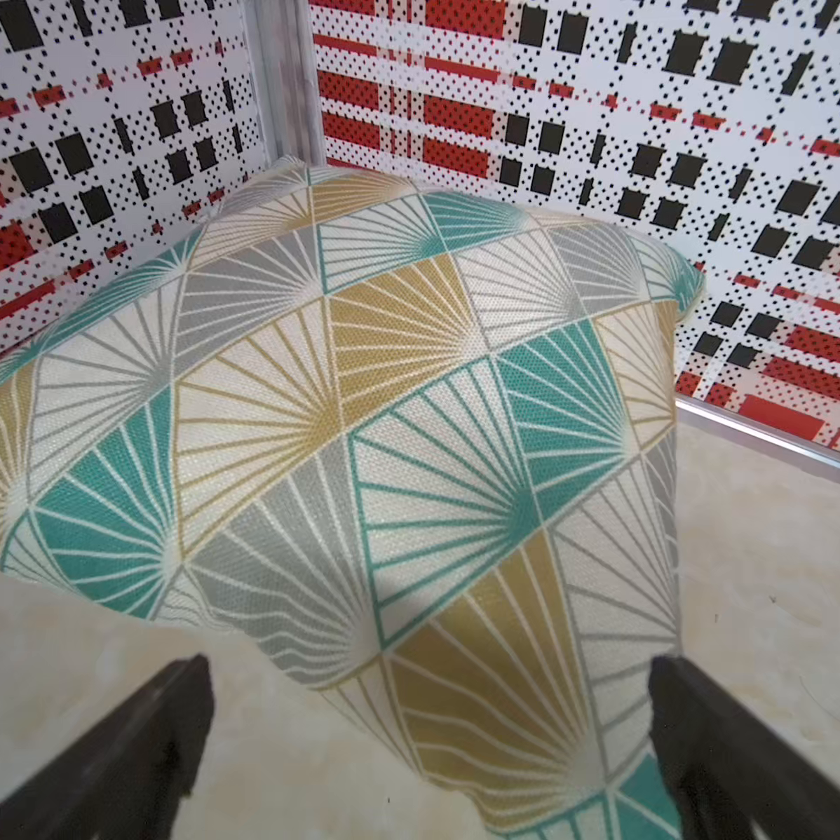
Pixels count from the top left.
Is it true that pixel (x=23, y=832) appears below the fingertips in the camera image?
Yes.
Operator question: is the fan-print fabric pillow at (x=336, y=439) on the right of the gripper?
No.
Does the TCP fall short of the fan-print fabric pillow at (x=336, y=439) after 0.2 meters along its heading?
No.
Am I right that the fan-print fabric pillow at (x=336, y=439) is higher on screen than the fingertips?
Yes.
